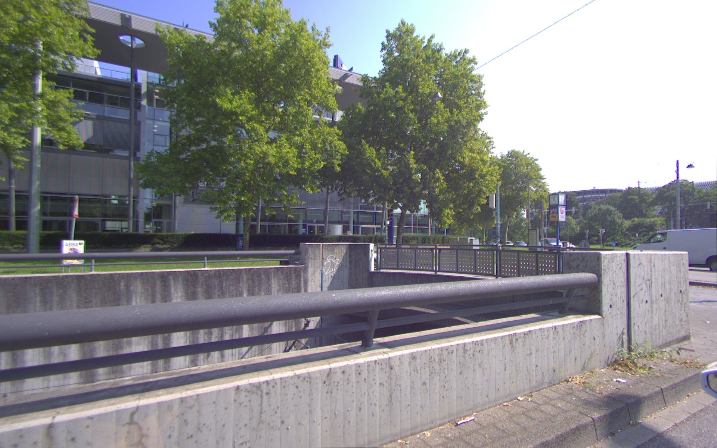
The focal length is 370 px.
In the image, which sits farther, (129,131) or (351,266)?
(129,131)

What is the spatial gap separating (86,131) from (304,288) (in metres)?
37.6

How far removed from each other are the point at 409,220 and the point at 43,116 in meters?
32.9

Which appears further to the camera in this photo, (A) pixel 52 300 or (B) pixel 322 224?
(B) pixel 322 224

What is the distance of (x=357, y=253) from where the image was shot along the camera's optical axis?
1100 centimetres

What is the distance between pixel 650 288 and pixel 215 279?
1153 cm

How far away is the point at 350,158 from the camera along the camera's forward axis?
24.2 m

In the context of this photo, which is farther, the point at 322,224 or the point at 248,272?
the point at 322,224

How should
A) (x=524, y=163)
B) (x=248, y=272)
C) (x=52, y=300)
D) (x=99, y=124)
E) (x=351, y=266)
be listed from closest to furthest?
1. (x=52, y=300)
2. (x=248, y=272)
3. (x=351, y=266)
4. (x=99, y=124)
5. (x=524, y=163)

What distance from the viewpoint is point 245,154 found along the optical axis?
1908cm

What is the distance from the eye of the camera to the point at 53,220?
4228 centimetres

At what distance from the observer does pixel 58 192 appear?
34.9 metres

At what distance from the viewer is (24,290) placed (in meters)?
7.32

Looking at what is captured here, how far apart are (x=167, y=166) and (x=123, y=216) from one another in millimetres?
22717

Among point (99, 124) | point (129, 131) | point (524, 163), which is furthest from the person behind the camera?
point (524, 163)

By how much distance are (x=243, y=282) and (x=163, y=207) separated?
37.2 m

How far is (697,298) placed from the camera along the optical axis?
27.9ft

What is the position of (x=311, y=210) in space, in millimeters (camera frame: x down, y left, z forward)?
(-2324, 7421, 54839)

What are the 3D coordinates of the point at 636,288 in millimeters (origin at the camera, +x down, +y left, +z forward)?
(1606, -7431, 9932)

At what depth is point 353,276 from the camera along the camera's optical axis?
36.1 feet

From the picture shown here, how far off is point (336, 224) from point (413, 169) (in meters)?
25.9

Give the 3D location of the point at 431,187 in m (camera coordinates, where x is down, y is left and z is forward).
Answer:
(-2.63, -4.95, 25.83)

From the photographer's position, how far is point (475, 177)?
2752 centimetres
